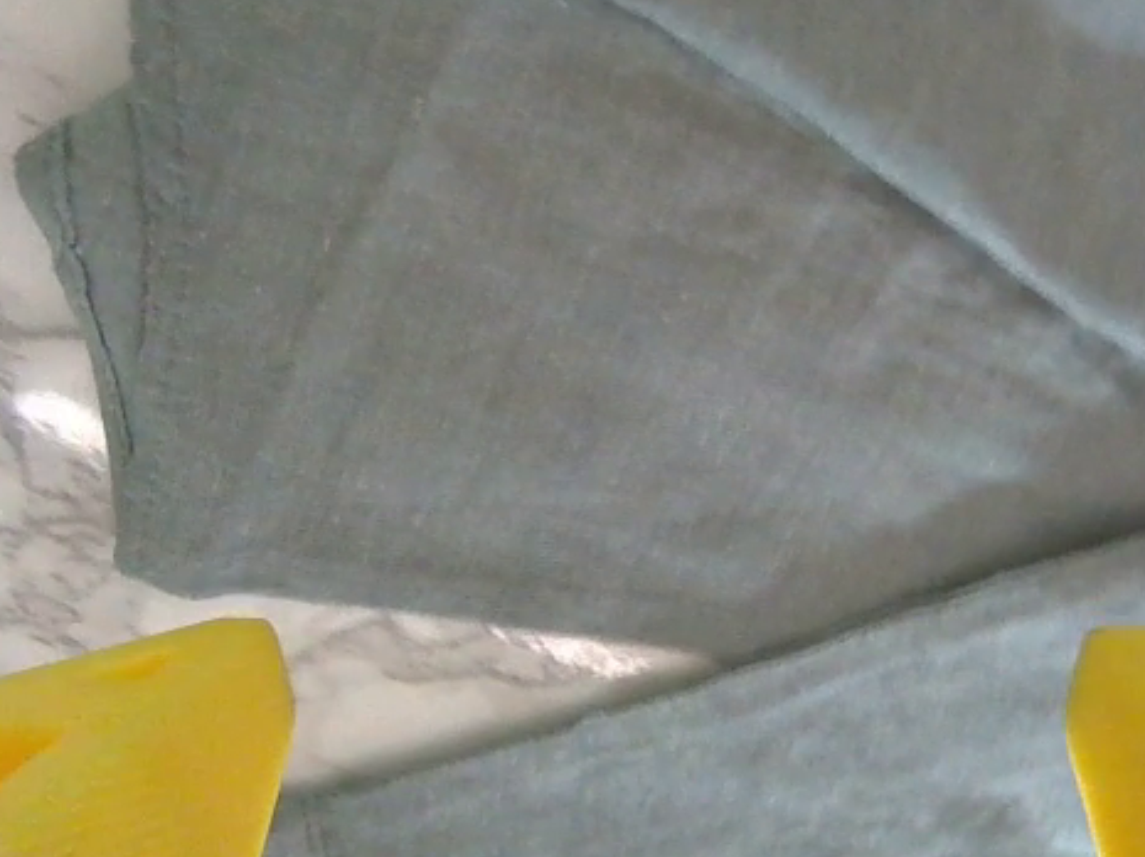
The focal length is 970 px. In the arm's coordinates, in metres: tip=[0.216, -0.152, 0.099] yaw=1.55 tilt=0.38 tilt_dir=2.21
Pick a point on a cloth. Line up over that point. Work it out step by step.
Cloth: pixel (855, 804)
Going straight down, the gripper lands at: (535, 401)
Offset right in the picture: about 0.072 m
Offset up in the picture: about -0.107 m
Picture right, in the arm's axes = (cos(yaw), sin(yaw)) = (cos(1.55), sin(1.55)) = (0.021, 1.000)
Picture up, in the arm's axes = (-sin(yaw), cos(yaw)) = (-1.000, 0.021)
Move = offset right * picture right + offset up * picture up = 0.072 * (0.021, 1.000) + (-0.107) * (-1.000, 0.021) = (0.109, 0.070) m
Target = tip + move = (0.216, -0.152) + (0.109, 0.070) = (0.325, -0.082) m
Length of the move = sqrt(0.109^2 + 0.070^2) = 0.130 m
Already lined up (within 0.02 m)? 0.130 >= 0.02, so no
